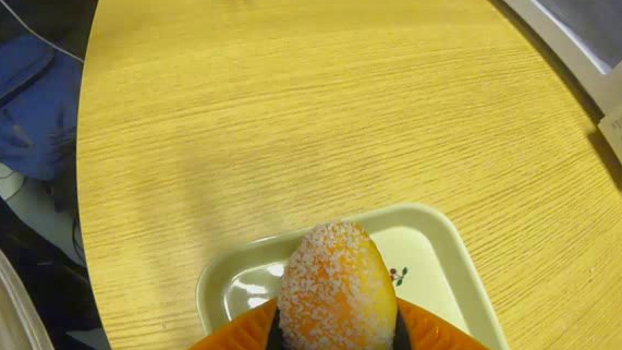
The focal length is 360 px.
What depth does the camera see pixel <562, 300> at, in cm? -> It's about 19.5 cm away.
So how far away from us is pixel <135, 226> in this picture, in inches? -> It's 7.3 in away.
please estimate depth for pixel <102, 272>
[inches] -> Looks like 6.8 in.
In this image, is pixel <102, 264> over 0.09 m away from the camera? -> Yes
